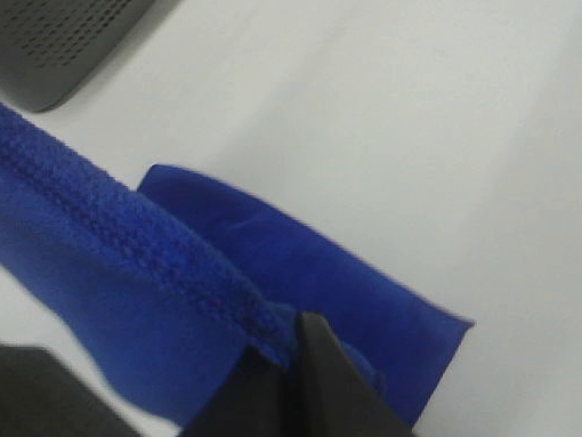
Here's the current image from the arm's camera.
What's the camera's distance to the grey perforated basket near (62, 23)? Answer: 57.1 cm.
How far off is the spot at (564, 144) from whoever took this picture? Answer: 51.8 cm.
How much distance separates the camera from the spot at (463, 247)? Answer: 50.0 cm.
What distance is the spot at (457, 332) from the camera at? Answer: 46.6 cm.
How much more depth does the spot at (153, 23) have than the spot at (559, 312)? Answer: 18.4 cm.
